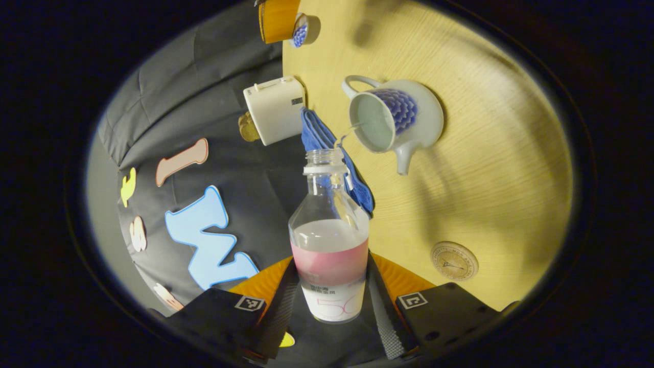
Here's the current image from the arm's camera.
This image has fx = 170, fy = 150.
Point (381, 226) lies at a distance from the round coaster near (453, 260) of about 204 mm.
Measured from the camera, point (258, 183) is 505 mm away.
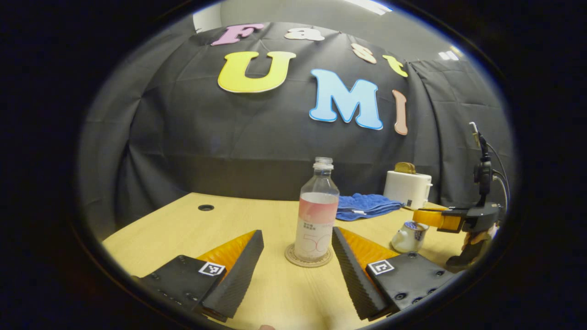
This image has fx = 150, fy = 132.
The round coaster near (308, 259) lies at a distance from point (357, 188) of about 519 mm.
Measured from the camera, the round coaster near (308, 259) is 212 mm away.
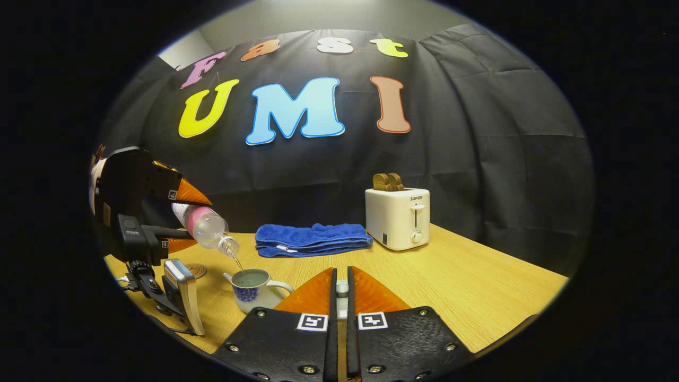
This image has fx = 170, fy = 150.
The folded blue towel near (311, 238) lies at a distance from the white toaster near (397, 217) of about 245 mm.
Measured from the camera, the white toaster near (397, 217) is 386 mm away.
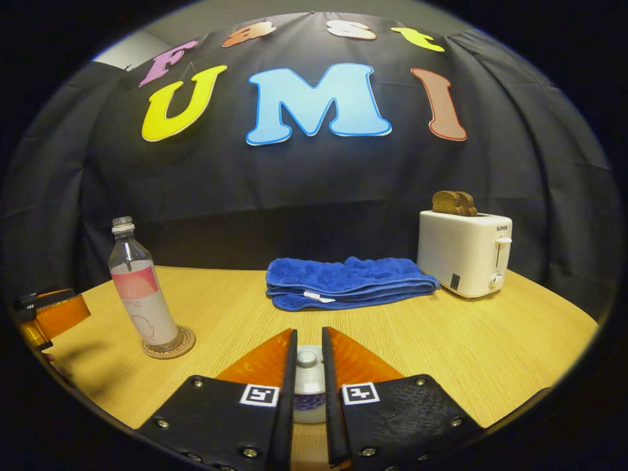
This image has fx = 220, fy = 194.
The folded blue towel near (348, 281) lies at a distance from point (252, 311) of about 196 mm.
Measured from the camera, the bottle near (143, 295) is 170 mm away.
